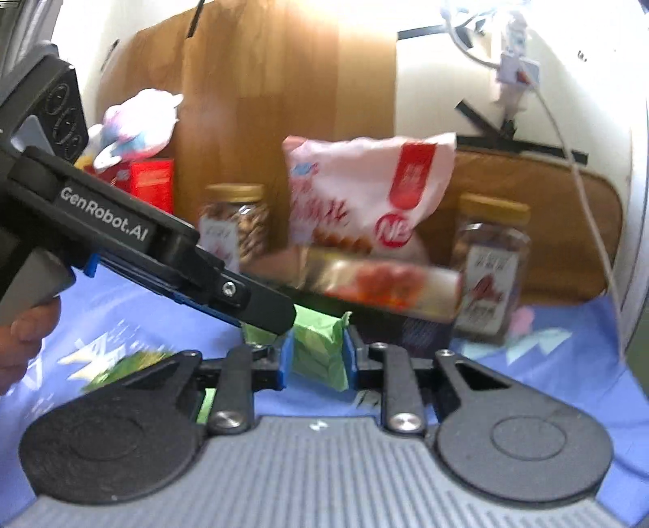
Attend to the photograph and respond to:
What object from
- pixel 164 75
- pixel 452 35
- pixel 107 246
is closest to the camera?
pixel 107 246

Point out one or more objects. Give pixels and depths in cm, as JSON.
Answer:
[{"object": "green wrapped snack", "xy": [321, 353], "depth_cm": 13.6}, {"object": "red box", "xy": [150, 183], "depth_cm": 46.2}]

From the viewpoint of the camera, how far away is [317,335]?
13.4cm

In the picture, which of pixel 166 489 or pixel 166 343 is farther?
pixel 166 343

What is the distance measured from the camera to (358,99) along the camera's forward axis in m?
0.394

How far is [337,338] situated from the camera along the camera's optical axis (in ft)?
0.442

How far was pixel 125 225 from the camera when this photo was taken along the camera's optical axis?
77mm

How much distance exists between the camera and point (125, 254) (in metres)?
0.077

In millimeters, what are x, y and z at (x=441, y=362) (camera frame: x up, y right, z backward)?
(-31, 38, -83)

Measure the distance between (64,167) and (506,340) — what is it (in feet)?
1.316

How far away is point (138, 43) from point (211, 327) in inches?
27.57

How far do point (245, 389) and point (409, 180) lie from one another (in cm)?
33.3

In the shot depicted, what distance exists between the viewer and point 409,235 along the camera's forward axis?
33.3 cm

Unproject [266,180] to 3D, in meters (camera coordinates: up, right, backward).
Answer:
(0.130, -0.082, -0.479)

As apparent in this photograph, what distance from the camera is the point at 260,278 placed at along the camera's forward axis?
269 millimetres

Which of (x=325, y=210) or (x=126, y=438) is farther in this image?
(x=325, y=210)

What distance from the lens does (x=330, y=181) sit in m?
0.374

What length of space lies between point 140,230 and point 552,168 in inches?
18.02
